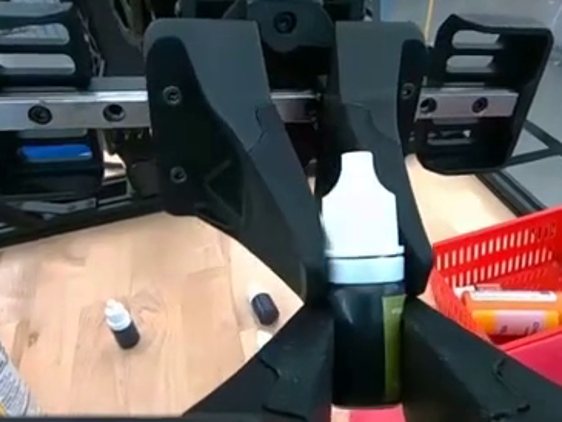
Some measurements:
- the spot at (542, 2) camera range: 3.471 metres.
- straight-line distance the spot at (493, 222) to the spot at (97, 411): 0.402 metres.
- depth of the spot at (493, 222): 0.497 metres.
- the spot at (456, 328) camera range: 0.083 metres.
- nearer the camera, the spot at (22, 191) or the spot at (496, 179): The spot at (22, 191).
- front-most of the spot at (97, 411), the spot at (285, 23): The spot at (285, 23).
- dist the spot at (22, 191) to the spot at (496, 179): 0.483 metres.
